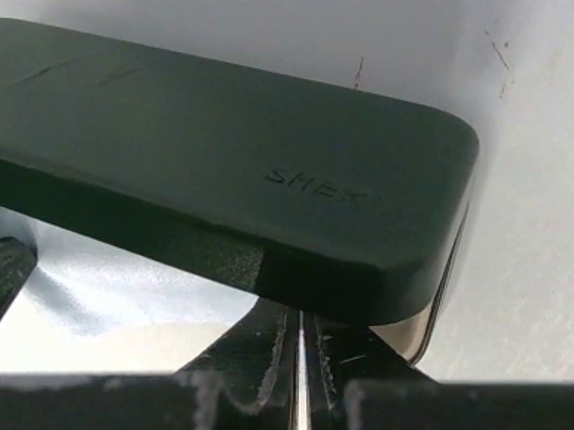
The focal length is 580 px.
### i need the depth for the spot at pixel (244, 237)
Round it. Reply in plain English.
The spot at pixel (244, 237) sits 10 cm from the camera.

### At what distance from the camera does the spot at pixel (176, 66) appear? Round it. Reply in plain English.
From the lens, the spot at pixel (176, 66) is about 16 cm away.

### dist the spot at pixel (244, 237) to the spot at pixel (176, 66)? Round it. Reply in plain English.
Going straight from the spot at pixel (244, 237) to the spot at pixel (176, 66) covers 8 cm.

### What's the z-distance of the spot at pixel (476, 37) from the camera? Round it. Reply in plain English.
The camera is separated from the spot at pixel (476, 37) by 15 cm.

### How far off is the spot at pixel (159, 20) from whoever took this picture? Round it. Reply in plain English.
From the viewpoint of this photo, the spot at pixel (159, 20) is 19 cm away.

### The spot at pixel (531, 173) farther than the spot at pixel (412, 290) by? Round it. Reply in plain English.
The spot at pixel (531, 173) is farther from the camera than the spot at pixel (412, 290) by 6 cm.

